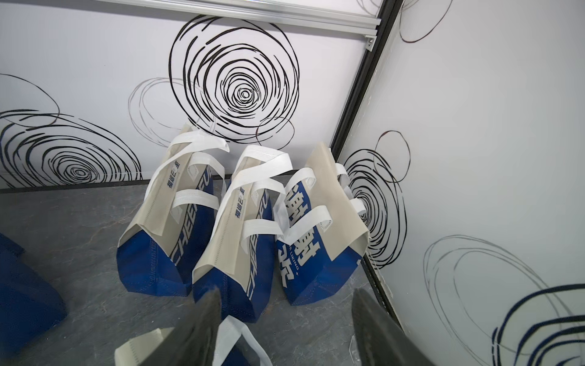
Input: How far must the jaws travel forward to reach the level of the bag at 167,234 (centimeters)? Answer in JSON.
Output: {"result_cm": 15.9}
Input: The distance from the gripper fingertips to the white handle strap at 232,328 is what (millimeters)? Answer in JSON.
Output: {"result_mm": 178}
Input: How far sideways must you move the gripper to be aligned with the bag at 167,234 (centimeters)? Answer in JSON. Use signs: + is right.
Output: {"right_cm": -16.6}
